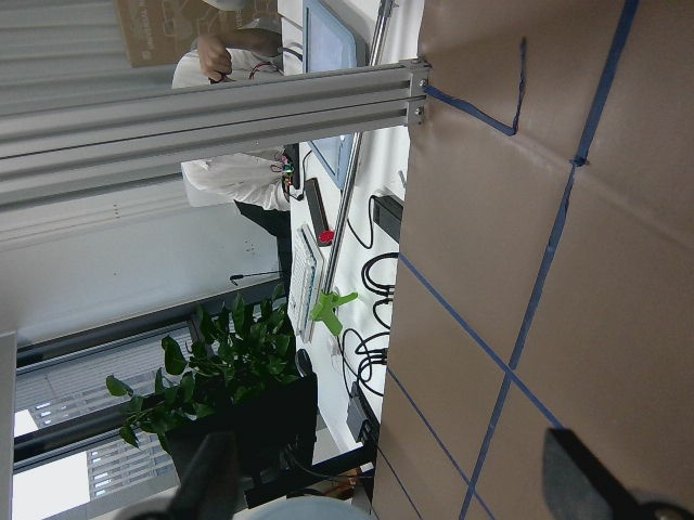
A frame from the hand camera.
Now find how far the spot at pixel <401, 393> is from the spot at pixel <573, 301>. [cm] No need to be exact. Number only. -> 45
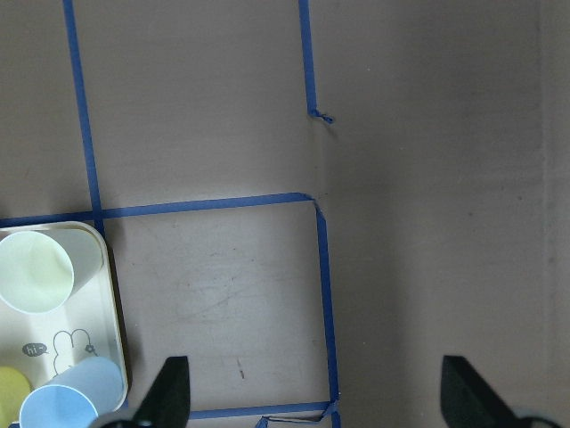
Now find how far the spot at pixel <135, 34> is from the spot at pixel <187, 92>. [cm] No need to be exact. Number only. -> 8
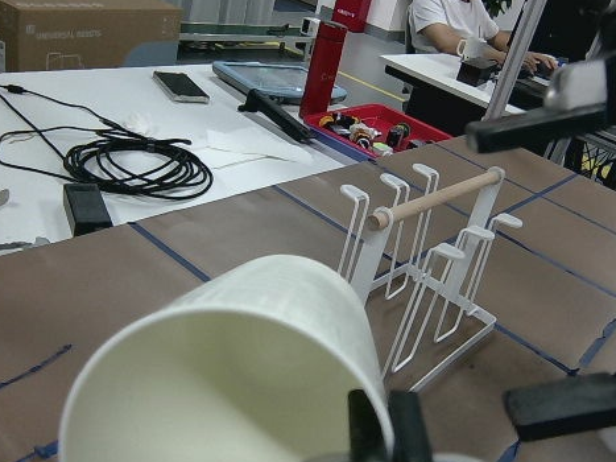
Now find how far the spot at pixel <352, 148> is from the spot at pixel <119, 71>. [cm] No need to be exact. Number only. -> 57
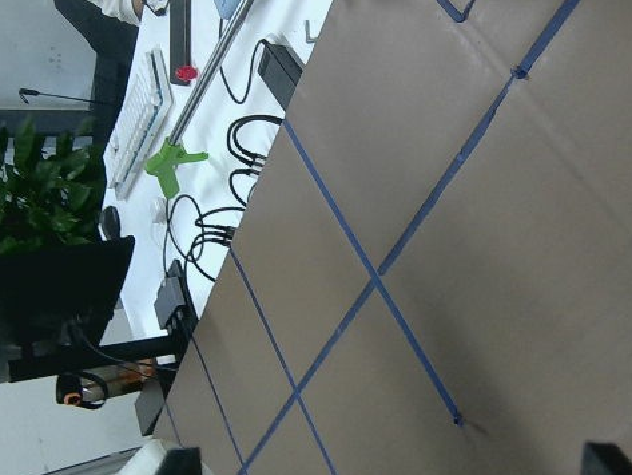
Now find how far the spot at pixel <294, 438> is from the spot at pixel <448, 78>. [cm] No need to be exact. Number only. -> 51
